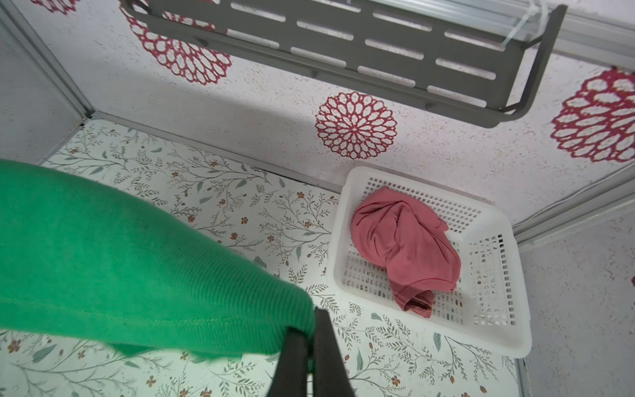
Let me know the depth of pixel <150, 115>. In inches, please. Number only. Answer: 24.6
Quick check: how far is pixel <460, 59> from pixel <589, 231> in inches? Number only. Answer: 17.6
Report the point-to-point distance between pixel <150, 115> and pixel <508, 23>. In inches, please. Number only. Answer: 29.9
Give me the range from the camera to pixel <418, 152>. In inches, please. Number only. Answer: 19.9
